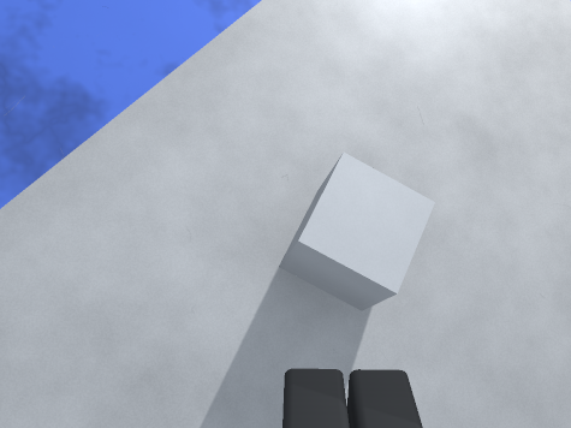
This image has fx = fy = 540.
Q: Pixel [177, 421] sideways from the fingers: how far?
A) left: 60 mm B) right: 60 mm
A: A) left: 60 mm
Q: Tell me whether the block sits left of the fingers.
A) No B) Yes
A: A) No
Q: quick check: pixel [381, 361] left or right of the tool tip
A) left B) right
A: B) right
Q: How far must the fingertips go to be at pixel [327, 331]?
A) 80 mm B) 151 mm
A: B) 151 mm
